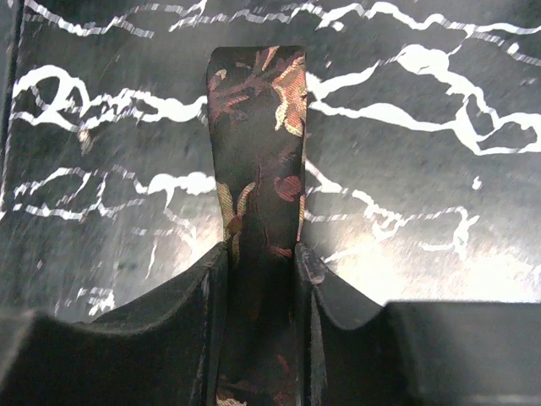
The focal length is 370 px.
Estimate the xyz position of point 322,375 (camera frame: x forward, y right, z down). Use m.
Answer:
(0.080, 0.011, 0.038)

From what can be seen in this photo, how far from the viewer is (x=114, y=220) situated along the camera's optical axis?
16.2 centimetres

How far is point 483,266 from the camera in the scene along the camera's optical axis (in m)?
0.15

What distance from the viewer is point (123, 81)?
167mm

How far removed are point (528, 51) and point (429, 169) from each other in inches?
2.63

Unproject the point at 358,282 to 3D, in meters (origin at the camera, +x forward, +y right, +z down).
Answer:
(0.151, 0.037, 0.033)

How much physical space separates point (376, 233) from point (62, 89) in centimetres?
15.5

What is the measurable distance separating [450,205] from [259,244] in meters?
0.08

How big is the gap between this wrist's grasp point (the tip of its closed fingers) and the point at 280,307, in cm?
2.5

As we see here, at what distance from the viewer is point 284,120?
0.428 feet

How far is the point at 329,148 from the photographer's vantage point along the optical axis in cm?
15.7

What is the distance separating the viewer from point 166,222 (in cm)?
16.0

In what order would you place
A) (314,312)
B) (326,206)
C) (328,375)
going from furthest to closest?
1. (326,206)
2. (314,312)
3. (328,375)

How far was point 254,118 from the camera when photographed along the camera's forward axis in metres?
0.13

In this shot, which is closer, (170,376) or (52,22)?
(170,376)

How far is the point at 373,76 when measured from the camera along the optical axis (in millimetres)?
158

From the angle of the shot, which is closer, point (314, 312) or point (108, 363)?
point (108, 363)

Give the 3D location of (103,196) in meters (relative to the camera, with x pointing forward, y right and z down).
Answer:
(0.163, -0.074, -0.003)

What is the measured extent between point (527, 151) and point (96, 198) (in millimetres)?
186

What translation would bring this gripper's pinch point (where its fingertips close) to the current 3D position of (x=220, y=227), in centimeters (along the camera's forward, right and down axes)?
(0.8, -1.7, -0.8)

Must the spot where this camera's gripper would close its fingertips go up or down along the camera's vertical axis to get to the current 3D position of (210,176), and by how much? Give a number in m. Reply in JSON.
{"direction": "up", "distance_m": 0.031}

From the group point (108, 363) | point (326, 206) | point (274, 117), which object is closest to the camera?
point (108, 363)

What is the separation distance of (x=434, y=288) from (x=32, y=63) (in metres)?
0.21

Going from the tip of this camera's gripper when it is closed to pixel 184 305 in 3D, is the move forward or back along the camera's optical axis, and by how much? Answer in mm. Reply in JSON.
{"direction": "back", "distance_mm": 61}

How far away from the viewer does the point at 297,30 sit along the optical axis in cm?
16.2

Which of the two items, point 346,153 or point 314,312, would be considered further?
point 346,153

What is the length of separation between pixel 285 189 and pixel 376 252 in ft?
0.16
